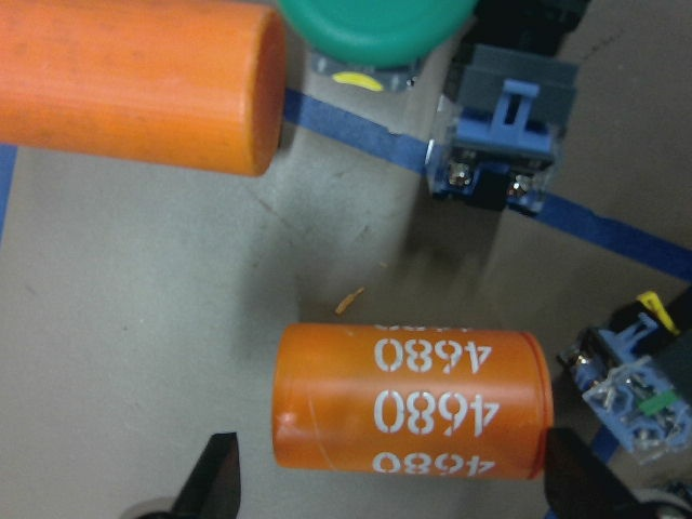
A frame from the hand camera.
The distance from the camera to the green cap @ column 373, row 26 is 0.084 metres.
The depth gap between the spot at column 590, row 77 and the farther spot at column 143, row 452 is 0.050 metres.
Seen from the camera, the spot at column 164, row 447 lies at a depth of 0.203 metres.
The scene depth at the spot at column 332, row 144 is 0.165 metres.
